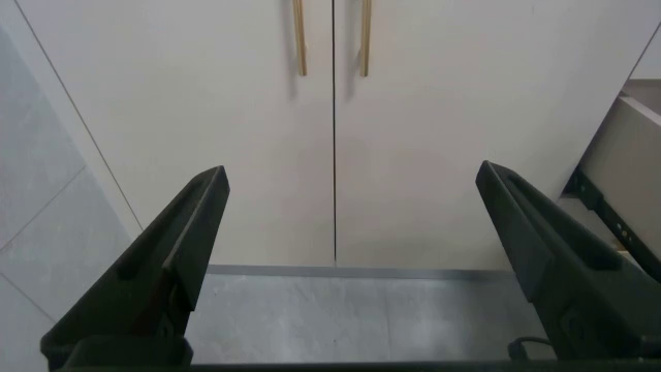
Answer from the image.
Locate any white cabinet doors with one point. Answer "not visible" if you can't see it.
434,155

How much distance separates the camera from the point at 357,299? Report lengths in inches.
about 34.4 inches

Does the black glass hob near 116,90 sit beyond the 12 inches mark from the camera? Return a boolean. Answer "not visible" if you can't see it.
not visible

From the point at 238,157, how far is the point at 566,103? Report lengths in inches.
about 21.2 inches

